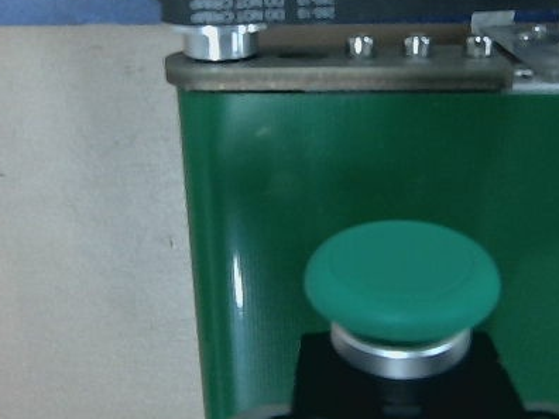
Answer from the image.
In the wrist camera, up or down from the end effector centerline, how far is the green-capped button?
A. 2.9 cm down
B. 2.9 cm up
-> B. 2.9 cm up
